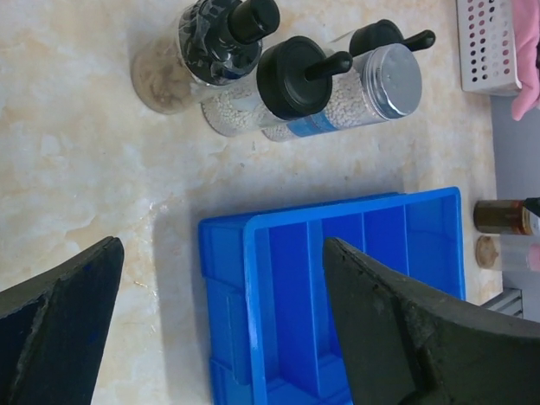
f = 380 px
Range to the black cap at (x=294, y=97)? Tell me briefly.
Close to 11.2 inches.

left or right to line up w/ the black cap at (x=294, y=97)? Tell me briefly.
The answer is right.

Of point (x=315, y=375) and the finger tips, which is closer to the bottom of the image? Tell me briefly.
Point (x=315, y=375) is nearer the bottom of the image than the finger tips.

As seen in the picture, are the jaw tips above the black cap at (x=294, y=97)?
No.

